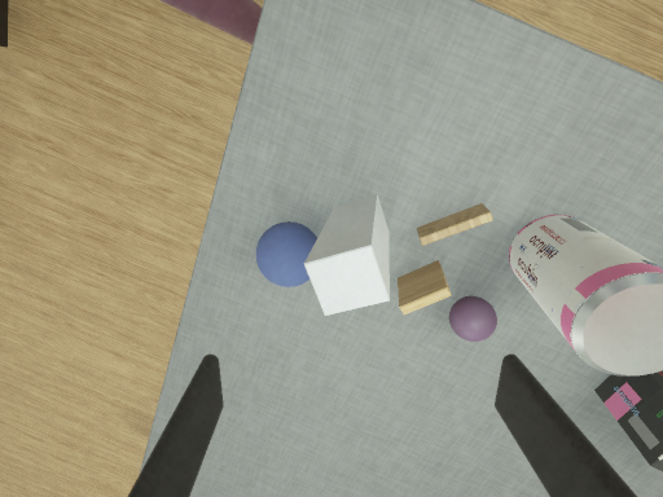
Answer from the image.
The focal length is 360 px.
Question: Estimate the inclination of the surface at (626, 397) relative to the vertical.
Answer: approx. 0 deg

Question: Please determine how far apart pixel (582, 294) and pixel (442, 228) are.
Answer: approx. 10.8 cm

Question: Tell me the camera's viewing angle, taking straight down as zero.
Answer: approx. 23 deg

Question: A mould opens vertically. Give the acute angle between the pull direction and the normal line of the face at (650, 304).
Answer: approx. 0 deg

